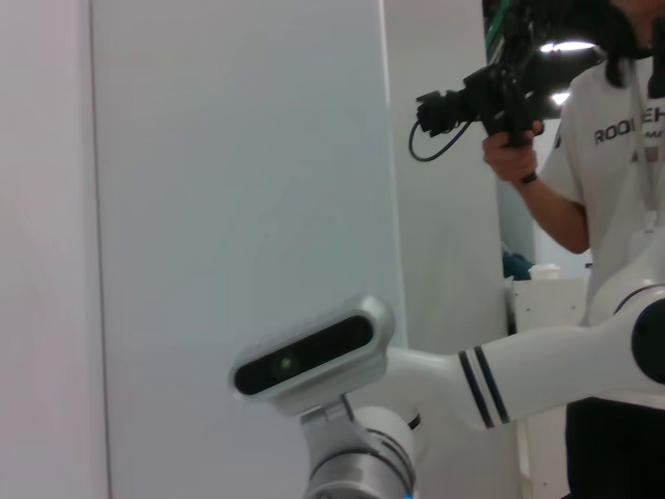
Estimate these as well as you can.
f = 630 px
Which lies at a shorter distance from the camera: the person located at <603, 156> or point <80, 114>? Answer: Point <80, 114>
Is it more than 0.6m from the camera to point <101, 352>? Answer: Yes
Any idea how far the person located at <603, 156> is from point <210, 332>? Answer: 0.648m
Estimate the true distance between point <101, 352> and point <80, 114>. Answer: 0.303m
